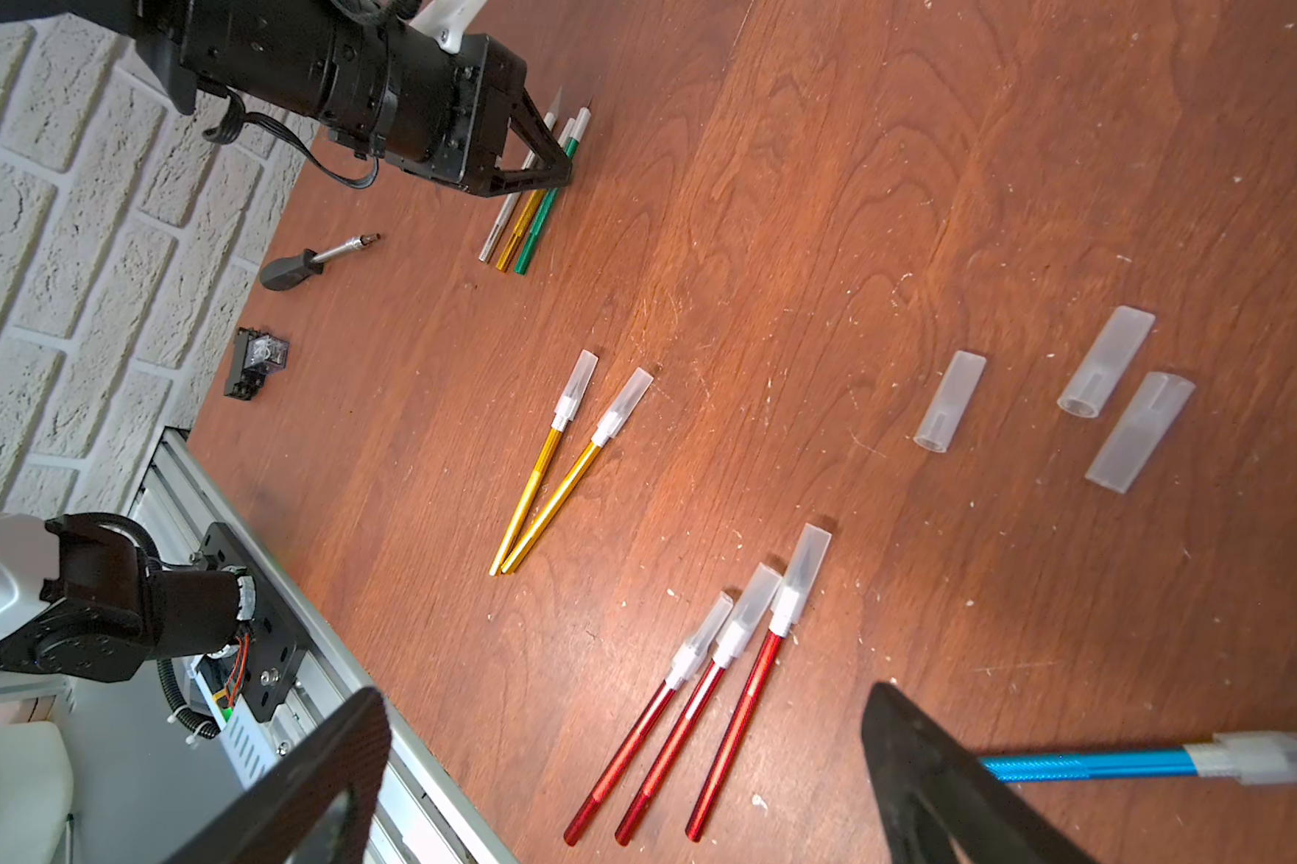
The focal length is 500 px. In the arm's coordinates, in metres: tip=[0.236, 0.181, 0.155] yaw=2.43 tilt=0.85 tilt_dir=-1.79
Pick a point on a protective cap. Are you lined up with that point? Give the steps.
Protective cap: pixel (815, 538)
Spot straight below the gripper: (783, 637)
Gap right in the image ≈ 0.017 m
Gap up in the image ≈ 0.040 m
Image right, in the arm's axes = (cos(yaw), sin(yaw)) = (cos(2.43), sin(2.43)) = (-0.757, 0.653)
Image up, in the arm's axes = (-sin(yaw), cos(yaw)) = (-0.653, -0.757)
Move = gap right × image right + gap up × image up = 0.017 × (-0.757, 0.653) + 0.040 × (-0.653, -0.757) = (-0.039, -0.019) m
Target = tip + move = (0.236, 0.181) + (-0.039, -0.019) = (0.197, 0.162) m
Length of the move = √((-0.039)² + (-0.019)²) = 0.043 m
Lined up (within 0.02 m)? 0.043 ≥ 0.02, so no
